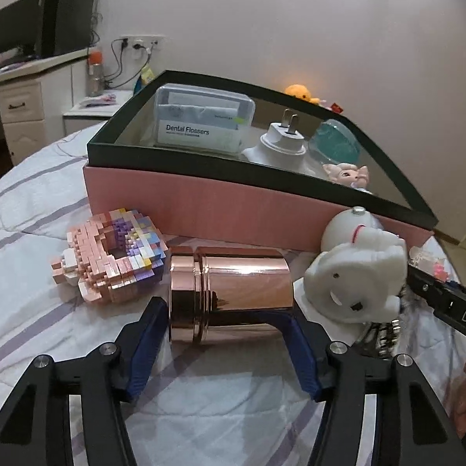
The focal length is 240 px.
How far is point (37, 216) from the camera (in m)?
0.13
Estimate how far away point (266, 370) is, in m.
0.11
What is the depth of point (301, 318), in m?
0.09
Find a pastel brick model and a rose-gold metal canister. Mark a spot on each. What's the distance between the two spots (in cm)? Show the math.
Pastel brick model: at (104, 258), depth ≈ 10.5 cm
Rose-gold metal canister: at (220, 288), depth ≈ 9.6 cm
Gap across the image ≈ 5.7 cm
Depth gap = 10.5 − 9.6 = 0.9 cm
Straight-line distance = √(gap across the image² + depth gap²) = √(5.7² + 0.9²) = 5.8 cm
